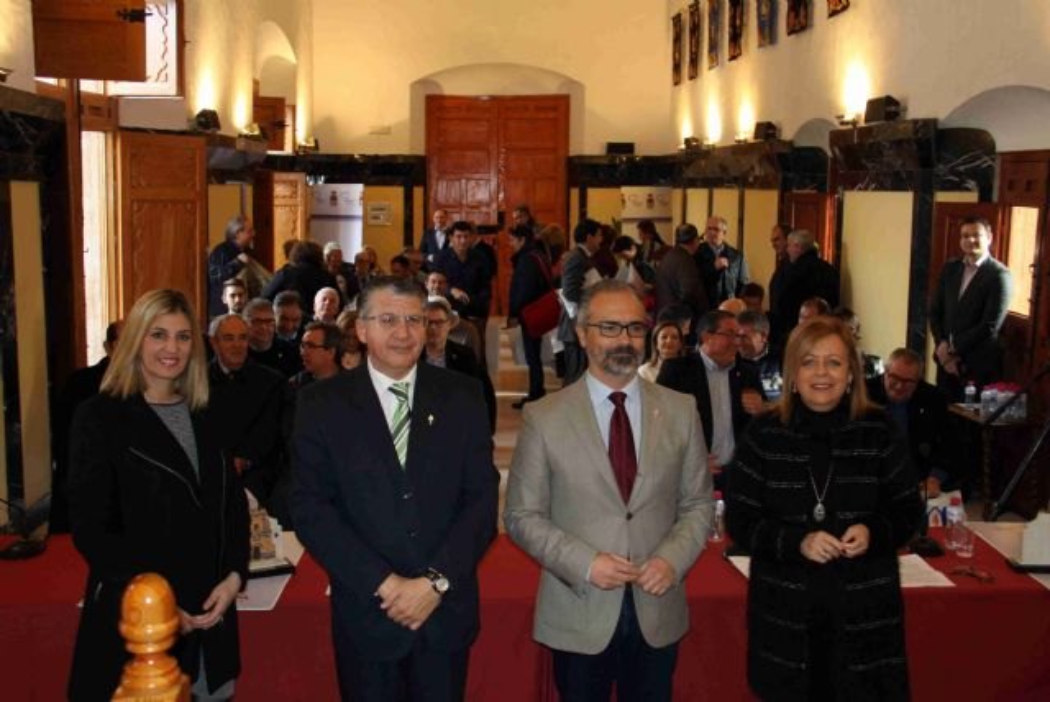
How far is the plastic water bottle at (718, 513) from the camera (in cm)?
473.8
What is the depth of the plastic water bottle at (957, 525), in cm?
474.8
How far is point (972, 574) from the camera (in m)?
4.367
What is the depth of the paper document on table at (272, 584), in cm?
414.8
